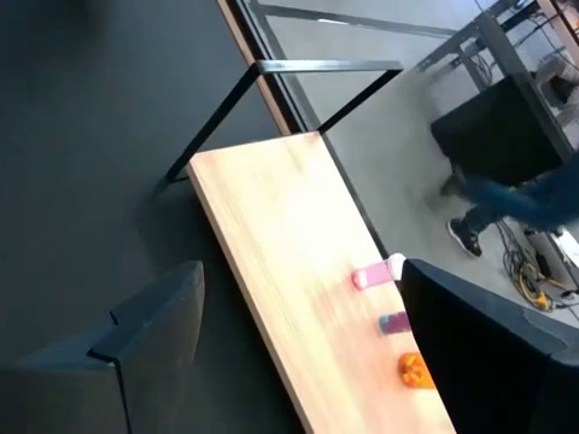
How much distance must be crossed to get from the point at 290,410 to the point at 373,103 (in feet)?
7.344

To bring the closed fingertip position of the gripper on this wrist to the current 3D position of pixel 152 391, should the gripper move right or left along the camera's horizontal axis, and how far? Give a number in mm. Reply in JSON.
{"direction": "left", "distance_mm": 32}

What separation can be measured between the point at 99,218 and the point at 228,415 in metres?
0.213

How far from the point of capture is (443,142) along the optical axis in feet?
8.735

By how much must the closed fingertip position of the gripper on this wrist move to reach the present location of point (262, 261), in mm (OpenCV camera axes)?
(-33, 25, 274)

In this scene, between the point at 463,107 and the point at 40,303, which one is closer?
the point at 40,303

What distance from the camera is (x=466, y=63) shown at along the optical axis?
112.94 inches

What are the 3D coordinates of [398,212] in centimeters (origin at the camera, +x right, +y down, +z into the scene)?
(58.2, -2.3, 212.7)

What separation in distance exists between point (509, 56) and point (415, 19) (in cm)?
100.3

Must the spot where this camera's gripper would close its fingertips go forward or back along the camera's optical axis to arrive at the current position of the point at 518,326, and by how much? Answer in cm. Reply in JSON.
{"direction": "back", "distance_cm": 4.1}

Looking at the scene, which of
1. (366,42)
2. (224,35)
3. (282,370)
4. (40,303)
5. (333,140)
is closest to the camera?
(40,303)

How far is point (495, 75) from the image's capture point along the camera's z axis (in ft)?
9.120

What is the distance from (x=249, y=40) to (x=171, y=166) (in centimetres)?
26.9

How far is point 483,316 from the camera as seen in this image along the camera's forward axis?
0.073 m

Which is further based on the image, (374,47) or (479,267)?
(374,47)

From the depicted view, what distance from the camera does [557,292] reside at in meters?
2.820

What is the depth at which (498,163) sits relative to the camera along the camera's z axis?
8.054 feet

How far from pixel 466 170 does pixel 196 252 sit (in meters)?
2.570

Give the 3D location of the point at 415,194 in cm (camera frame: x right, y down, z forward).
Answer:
(72.6, -13.0, 229.8)

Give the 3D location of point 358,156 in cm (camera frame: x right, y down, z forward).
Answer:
(36.6, -32.4, 210.1)

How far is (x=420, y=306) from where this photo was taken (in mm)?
97

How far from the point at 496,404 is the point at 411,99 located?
2.867m

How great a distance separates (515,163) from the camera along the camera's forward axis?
7.838 feet

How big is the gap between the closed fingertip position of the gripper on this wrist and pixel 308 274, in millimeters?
306

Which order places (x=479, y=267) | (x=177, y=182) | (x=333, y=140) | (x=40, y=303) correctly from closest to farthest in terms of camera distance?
(x=40, y=303) < (x=177, y=182) < (x=333, y=140) < (x=479, y=267)

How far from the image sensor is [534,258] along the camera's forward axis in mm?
2904

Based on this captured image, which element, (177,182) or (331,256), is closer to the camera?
(177,182)
